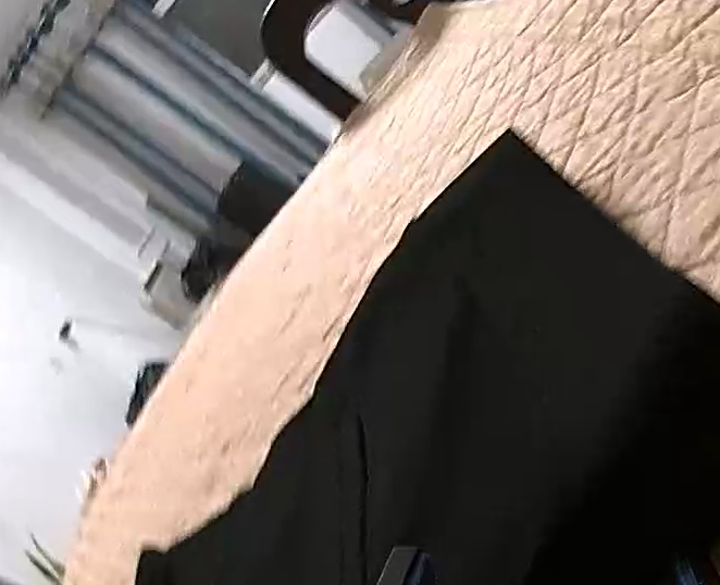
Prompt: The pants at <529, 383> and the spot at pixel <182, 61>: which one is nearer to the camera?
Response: The pants at <529, 383>.

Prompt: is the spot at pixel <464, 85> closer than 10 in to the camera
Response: No.

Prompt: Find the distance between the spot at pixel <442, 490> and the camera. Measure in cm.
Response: 15.1 cm.

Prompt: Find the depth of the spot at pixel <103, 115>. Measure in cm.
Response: 416.1 cm.

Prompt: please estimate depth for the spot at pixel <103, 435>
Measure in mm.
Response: 2500 mm.

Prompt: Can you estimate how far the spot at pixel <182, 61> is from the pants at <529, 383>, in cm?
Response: 435.8 cm.

